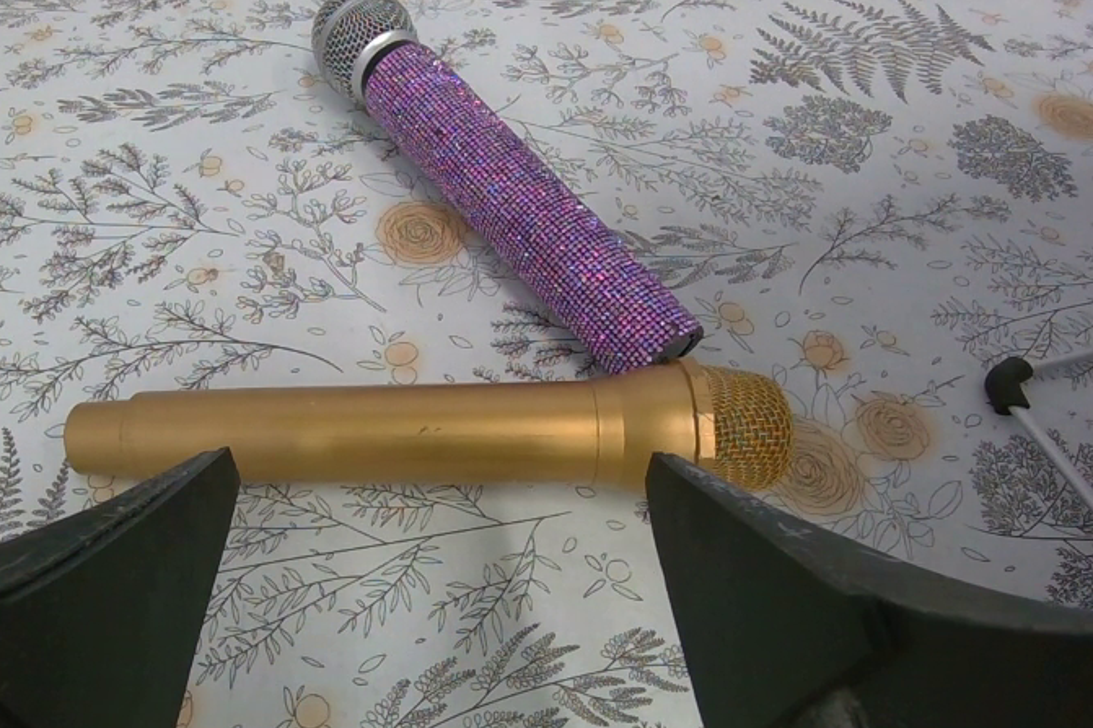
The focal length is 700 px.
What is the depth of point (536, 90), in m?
0.366
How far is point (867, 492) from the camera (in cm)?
25.1
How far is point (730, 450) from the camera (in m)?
0.212
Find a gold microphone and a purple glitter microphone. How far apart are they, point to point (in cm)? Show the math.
Gold microphone: pixel (575, 432), depth ~ 22.0 cm
Purple glitter microphone: pixel (548, 235), depth ~ 26.4 cm
Offset across the image ~ 7.1 cm
Depth offset = 26.4 - 22.0 = 4.4 cm
Distance = sqrt(offset across the image**2 + depth offset**2) = sqrt(7.1**2 + 4.4**2) = 8.4 cm
